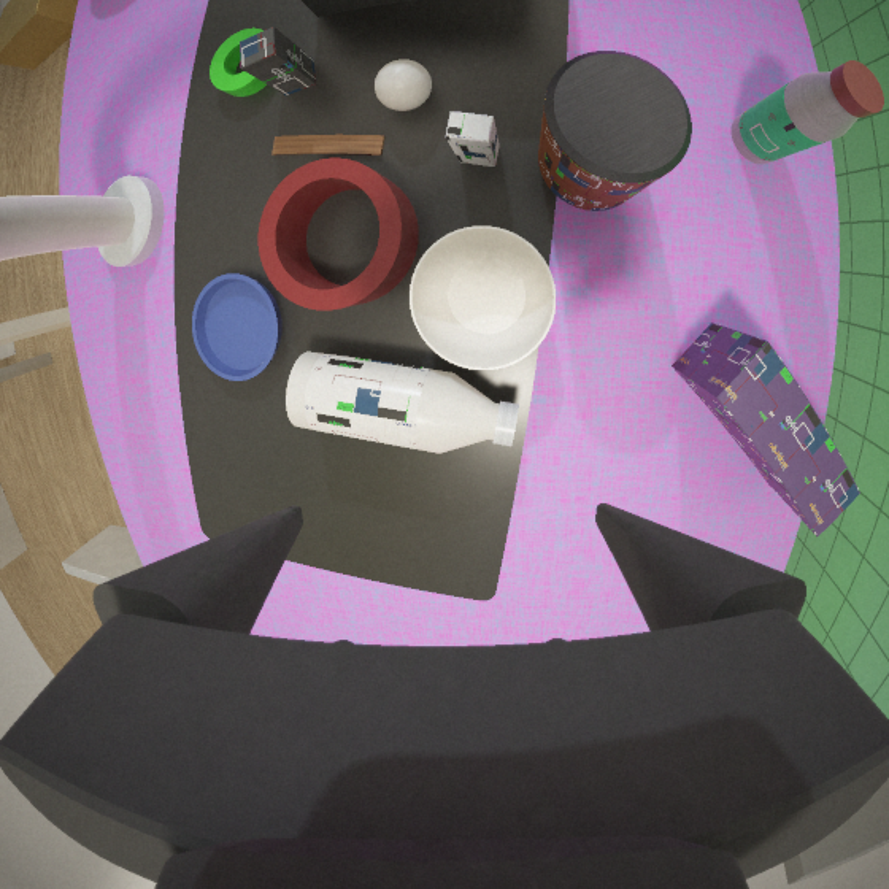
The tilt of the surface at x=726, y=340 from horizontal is 90°.
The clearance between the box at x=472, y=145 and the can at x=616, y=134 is 0.028 meters.
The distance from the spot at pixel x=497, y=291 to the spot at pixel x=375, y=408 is 0.117 meters.
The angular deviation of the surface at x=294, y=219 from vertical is 0°.
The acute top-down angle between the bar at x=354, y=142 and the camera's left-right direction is 9°.
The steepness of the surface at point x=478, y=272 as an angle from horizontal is 0°.
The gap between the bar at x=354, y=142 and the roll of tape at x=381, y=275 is 0.014 meters.
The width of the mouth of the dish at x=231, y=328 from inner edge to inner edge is 0.083 meters.
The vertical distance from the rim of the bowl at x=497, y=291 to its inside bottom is 0.038 meters.
